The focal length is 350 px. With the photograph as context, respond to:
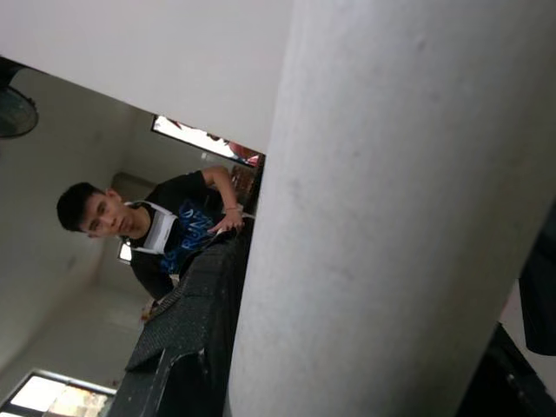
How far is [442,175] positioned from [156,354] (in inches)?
2.13

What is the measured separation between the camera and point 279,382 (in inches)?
2.14

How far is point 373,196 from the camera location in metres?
0.049

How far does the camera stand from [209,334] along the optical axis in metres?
0.062

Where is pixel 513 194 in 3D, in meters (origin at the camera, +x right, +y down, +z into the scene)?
(0.033, -0.002, 0.049)

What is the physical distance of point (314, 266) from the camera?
51mm

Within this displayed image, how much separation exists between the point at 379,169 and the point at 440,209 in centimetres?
1.0

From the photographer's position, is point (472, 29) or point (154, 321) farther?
point (154, 321)

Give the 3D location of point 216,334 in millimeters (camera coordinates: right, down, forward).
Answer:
(-11, 23, 63)

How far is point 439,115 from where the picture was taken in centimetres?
4.5

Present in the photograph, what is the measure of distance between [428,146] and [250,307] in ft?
0.118

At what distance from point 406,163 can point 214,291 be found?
44 mm

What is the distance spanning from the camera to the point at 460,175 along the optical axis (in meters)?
0.047

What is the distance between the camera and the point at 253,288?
0.057 meters

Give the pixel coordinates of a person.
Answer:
[166, 229]

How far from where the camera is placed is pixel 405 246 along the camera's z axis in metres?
0.050
